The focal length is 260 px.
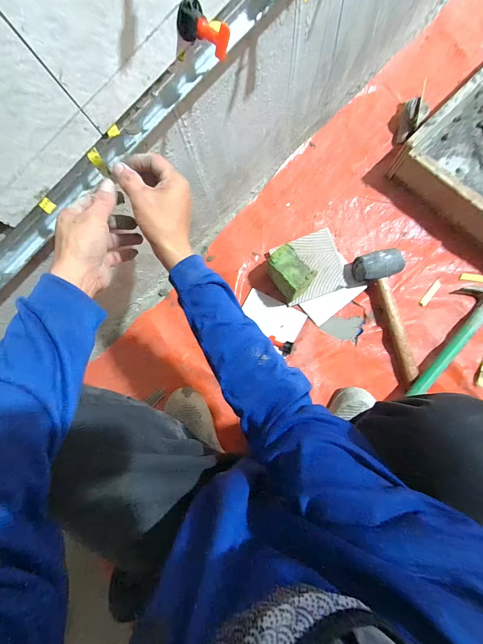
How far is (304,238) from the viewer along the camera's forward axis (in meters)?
0.626

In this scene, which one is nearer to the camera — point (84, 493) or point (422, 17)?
point (84, 493)

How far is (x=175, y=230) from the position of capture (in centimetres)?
29.9

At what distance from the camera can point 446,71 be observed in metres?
0.634

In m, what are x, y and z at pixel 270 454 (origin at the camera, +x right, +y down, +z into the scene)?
(0.032, 0.146, 0.286)

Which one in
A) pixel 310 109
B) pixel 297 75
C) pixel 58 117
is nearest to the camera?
pixel 58 117

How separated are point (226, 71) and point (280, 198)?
307mm

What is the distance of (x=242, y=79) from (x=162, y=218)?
301 millimetres

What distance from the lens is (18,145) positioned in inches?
10.03

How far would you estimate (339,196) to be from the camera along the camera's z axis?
2.088 ft

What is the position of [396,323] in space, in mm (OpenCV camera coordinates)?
(338, 2, 567)

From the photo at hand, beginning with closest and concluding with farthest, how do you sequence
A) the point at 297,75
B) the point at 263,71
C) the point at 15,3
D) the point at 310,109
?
1. the point at 15,3
2. the point at 263,71
3. the point at 297,75
4. the point at 310,109

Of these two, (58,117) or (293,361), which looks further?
(293,361)

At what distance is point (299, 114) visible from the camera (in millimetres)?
571

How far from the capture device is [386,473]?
0.223 meters

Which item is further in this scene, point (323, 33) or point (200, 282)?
point (323, 33)

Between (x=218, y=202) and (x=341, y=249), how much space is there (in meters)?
0.311

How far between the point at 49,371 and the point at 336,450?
0.279m

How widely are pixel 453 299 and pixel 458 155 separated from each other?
0.332 m

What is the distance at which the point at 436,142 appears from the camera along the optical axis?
1.952 ft

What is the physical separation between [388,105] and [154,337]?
0.814 m

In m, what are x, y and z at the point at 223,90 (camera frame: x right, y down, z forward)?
(-0.028, -0.353, 0.397)

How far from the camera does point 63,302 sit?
250 mm
